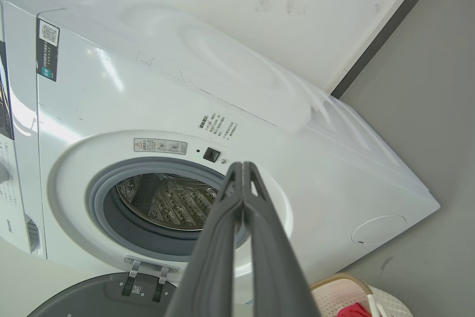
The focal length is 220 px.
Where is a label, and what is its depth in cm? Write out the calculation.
Position in the image: (144, 144)
Edge pixels: (134, 144), (186, 148)
Size in pixels = √((186 - 134)² + (148 - 144)²) = 52 px
Actual size ≈ 8.2 cm
Distance = focal length · actual size / size in pixels = 220 · 8.2 / 52 = 34.7 cm
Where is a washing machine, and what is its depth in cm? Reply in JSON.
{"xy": [123, 100], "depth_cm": 27.5}
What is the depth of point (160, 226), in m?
0.613
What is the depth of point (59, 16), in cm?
23.6
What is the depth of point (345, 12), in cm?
72.0
